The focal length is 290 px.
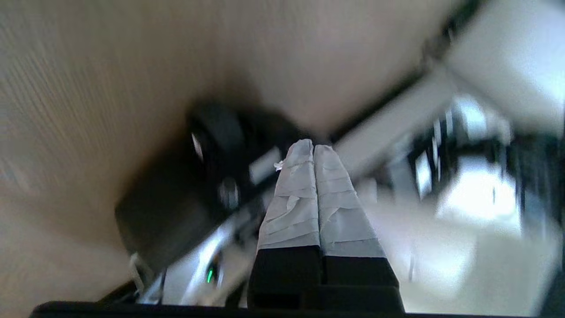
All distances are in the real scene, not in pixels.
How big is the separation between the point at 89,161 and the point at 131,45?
0.220m

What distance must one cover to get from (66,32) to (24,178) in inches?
9.22

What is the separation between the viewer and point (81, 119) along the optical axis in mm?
427

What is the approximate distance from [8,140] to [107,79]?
144 millimetres

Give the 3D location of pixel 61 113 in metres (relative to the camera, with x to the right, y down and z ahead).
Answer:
(-0.312, -0.071, 0.398)

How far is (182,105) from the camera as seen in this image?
0.570 meters

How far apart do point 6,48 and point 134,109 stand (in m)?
0.192

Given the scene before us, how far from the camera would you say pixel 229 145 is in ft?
1.720

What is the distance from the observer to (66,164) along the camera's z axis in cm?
46.0

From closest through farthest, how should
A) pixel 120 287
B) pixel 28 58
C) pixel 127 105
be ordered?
pixel 28 58
pixel 127 105
pixel 120 287

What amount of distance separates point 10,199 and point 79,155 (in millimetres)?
108

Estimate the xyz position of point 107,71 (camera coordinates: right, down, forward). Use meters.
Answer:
(-0.252, -0.132, 0.407)

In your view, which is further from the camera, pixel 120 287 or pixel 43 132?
pixel 120 287

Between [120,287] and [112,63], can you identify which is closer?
[112,63]

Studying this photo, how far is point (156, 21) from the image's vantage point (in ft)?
1.351

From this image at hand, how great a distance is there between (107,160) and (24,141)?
0.138 metres

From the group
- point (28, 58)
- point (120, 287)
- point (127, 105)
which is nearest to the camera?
point (28, 58)

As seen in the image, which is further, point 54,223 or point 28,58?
point 54,223

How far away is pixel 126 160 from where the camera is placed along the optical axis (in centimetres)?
55.2

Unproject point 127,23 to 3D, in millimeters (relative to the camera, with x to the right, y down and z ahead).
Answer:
(-211, -189, 383)

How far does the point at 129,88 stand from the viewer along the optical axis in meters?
0.454

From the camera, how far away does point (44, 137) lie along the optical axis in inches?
15.82

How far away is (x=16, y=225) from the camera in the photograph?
1.505 ft
